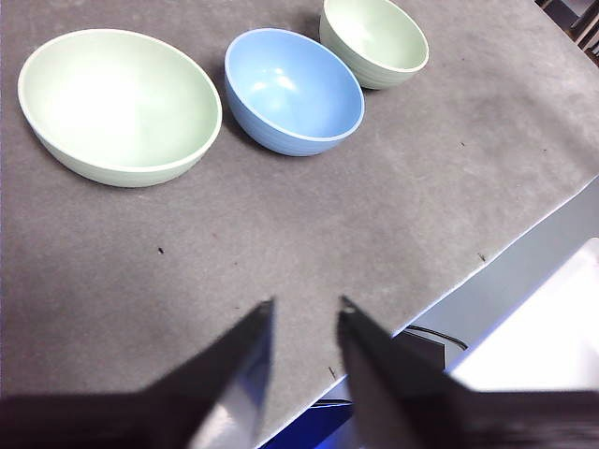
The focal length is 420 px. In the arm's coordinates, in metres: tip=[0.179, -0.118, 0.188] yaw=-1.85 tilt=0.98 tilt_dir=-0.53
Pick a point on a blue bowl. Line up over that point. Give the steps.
Blue bowl: pixel (296, 98)
Spot straight below the gripper: (211, 411)
Offset right in the image ~ 0.052 m
Offset up in the image ~ 0.305 m
Image right, in the arm's axes = (cos(yaw), sin(yaw)) = (cos(-1.85), sin(-1.85)) = (-0.276, -0.961)
Image up, in the arm's axes = (-sin(yaw), cos(yaw)) = (0.961, -0.276)
Move = offset right * image right + offset up * image up = 0.052 * (-0.276, -0.961) + 0.305 * (0.961, -0.276) = (0.279, -0.134) m
Target = tip + move = (0.179, -0.118) + (0.279, -0.134) = (0.458, -0.252) m
Distance to move = sqrt(0.279**2 + (-0.134)**2) = 0.310 m
Lined up to begin with (within 0.02 m)? 0.310 >= 0.02, so no
